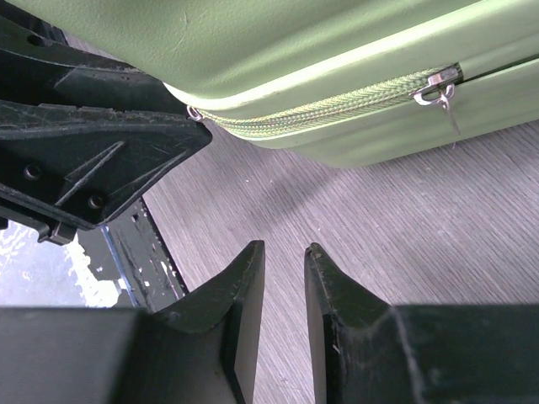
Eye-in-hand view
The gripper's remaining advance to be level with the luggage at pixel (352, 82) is 0.015 m.
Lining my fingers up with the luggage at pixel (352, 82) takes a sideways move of 0.022 m right.
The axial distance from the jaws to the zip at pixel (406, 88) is 0.012 m.
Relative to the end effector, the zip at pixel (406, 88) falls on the right.
